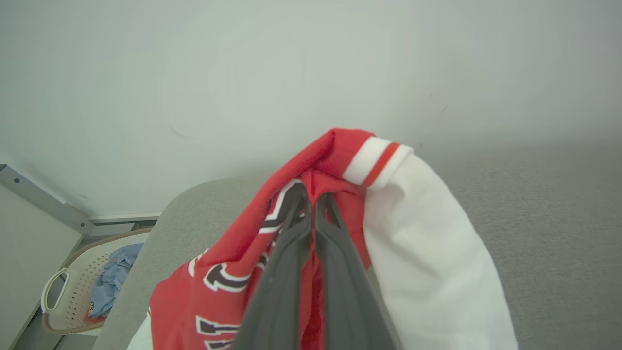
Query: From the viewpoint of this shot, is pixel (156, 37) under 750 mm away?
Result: yes
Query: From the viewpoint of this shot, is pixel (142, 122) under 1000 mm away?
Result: yes
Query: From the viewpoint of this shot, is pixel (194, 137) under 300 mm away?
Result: no
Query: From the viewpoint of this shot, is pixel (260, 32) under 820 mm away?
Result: yes
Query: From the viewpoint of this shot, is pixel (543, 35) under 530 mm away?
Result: yes
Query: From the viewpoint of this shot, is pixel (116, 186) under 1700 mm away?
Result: yes
